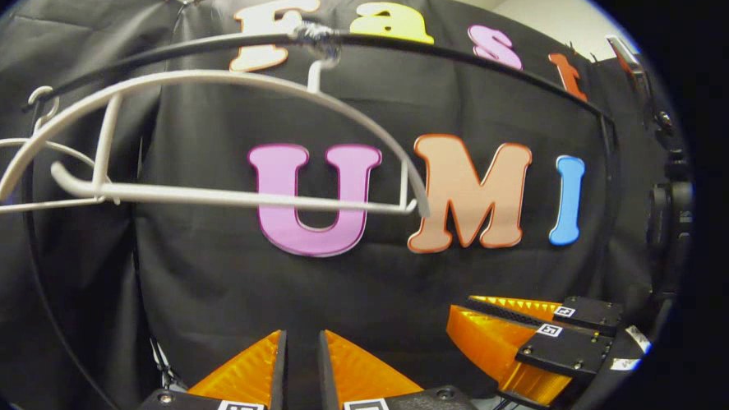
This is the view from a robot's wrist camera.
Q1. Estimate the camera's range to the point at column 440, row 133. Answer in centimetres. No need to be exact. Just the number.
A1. 58

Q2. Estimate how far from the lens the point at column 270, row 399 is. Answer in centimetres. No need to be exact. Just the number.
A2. 7

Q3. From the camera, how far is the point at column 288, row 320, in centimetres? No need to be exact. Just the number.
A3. 56

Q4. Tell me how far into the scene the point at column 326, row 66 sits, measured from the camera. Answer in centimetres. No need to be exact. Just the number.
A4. 20

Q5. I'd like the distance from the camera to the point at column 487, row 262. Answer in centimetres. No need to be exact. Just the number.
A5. 62

